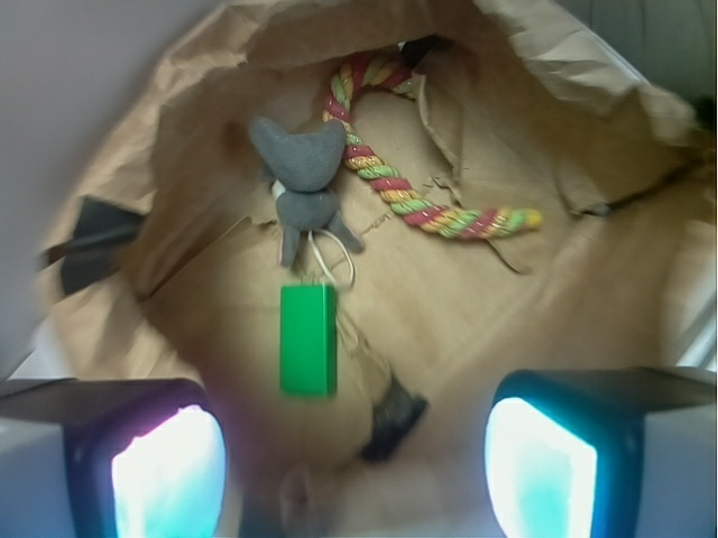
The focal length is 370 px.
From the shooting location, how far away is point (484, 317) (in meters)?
0.223

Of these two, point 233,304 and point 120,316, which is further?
point 233,304

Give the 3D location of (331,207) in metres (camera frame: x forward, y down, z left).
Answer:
(0.221, -0.040, 0.006)

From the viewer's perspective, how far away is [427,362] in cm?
21.9

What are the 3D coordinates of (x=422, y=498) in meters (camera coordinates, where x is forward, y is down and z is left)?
(0.207, 0.129, -0.047)

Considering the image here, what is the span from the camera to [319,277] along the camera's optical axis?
0.230 metres

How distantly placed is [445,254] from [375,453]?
0.126 metres

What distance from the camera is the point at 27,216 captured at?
0.737ft

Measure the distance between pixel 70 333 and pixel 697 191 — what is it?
233mm

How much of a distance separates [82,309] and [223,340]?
0.109 m

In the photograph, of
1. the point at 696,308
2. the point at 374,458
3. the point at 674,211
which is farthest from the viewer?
the point at 374,458

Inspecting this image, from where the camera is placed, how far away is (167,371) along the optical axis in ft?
0.420

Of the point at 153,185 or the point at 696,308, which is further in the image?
the point at 153,185

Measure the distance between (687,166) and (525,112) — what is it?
0.111 meters

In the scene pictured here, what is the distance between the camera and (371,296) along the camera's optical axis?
228mm

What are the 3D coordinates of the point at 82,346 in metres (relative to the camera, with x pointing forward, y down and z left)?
(0.117, 0.024, 0.085)

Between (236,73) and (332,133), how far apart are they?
61mm

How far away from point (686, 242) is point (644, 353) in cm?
4.2

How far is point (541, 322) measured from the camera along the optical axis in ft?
0.676

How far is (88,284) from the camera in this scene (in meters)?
0.125

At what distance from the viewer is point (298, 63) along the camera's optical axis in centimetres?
18.5

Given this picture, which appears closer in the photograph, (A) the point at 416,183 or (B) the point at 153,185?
(B) the point at 153,185

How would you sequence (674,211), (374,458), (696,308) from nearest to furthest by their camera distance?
(696,308)
(674,211)
(374,458)
